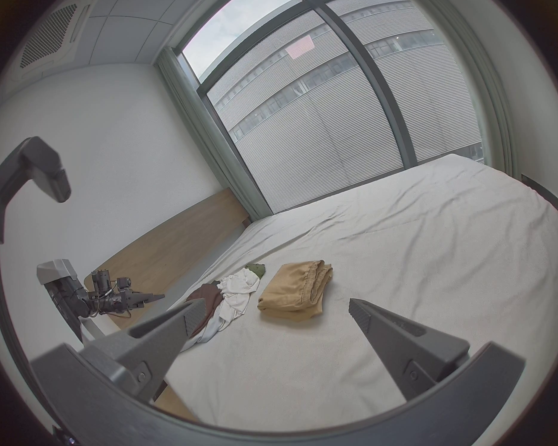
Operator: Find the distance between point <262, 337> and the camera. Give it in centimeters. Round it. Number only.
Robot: 40
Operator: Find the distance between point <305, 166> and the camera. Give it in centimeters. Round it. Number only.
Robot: 134
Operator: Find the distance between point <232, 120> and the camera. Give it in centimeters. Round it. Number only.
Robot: 138
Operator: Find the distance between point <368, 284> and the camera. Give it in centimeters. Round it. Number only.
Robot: 38
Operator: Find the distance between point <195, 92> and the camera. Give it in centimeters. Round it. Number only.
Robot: 118
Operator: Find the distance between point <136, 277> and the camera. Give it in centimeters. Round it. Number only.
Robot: 72
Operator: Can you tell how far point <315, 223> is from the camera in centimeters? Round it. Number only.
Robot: 92
